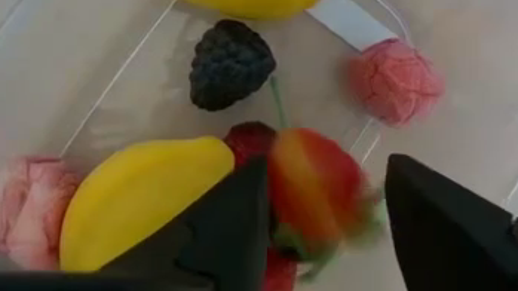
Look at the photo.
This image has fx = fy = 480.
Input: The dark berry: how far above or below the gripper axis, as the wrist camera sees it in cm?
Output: Up: 1.6 cm
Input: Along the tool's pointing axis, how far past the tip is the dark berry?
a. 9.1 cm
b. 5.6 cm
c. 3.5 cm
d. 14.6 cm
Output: c.
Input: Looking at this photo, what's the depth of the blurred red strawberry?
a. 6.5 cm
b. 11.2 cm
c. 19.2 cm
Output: b.
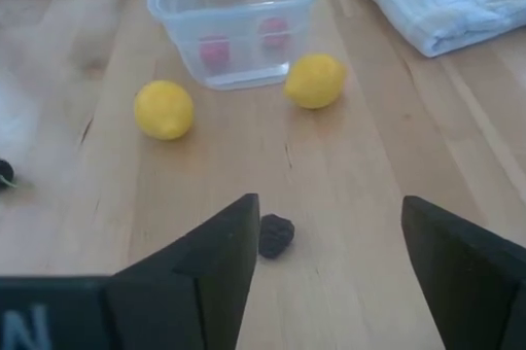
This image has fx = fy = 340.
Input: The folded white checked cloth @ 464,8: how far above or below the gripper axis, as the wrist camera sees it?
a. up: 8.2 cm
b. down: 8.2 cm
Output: a.
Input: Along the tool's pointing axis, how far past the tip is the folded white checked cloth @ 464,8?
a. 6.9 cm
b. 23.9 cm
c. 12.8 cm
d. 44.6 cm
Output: b.
